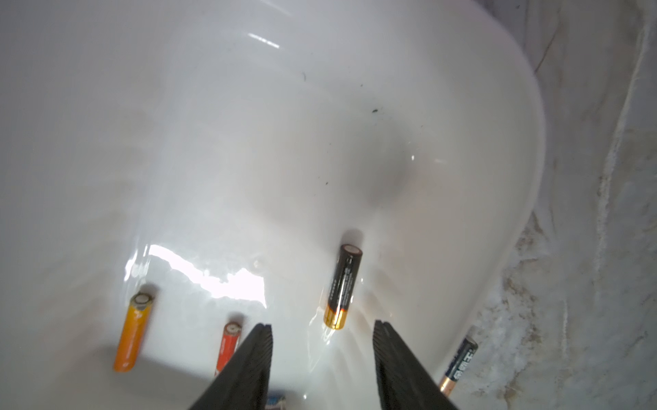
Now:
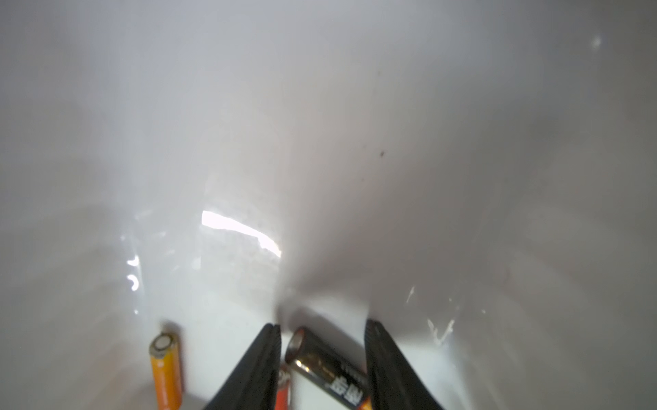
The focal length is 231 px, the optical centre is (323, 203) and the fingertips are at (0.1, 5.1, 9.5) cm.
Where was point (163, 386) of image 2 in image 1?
[132, 337]
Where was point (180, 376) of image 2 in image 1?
[142, 335]
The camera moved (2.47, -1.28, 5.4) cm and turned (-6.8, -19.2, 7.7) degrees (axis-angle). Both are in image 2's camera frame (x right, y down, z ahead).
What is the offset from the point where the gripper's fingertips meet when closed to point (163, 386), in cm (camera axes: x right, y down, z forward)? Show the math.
In image 1: (132, 337)
Lens distortion: small
Corrected for the turn = (132, 337) rotated by (6.8, 19.2, -7.7) degrees = (256, 299)
Shift in x = 256 - 163 = 93 px
Pixels from centre = 256 - 323 = -67 px
Depth = (focal length * move right - pixels from centre * move ahead) / shift = (231 * 2.47 - (-67) * 5.4) / 93 = (570.57 - (-361.8)) / 93 = 932.37 / 93 = 10.0 cm
Right of the camera ≈ -7.0 cm
Down from the camera ≈ 7.4 cm
Offset = (right, down, depth) - fingertips = (-7.0, 7.4, 10.0) - (0.1, 5.1, 9.5) = (-7.1, 2.3, 0.5) cm
Would closing now pinch that exact spot? no
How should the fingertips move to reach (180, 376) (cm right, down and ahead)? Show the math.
In image 1: (142, 335)
Lens distortion: small
Corrected for the turn = (142, 335) rotated by (6.8, 19.2, -7.7) degrees = (263, 297)
Shift in x = 263 - 180 = 83 px
Pixels from centre = 263 - 323 = -60 px
Depth = (focal length * move right - pixels from centre * move ahead) / shift = (231 * 2.47 - (-60) * 5.4) / 83 = (570.57 - (-324)) / 83 = 894.57 / 83 = 10.8 cm
Right of the camera ≈ -6.7 cm
Down from the camera ≈ 7.6 cm
Offset = (right, down, depth) - fingertips = (-6.7, 7.6, 10.8) - (0.1, 5.1, 9.5) = (-6.8, 2.5, 1.3) cm
Would closing now pinch that exact spot? no
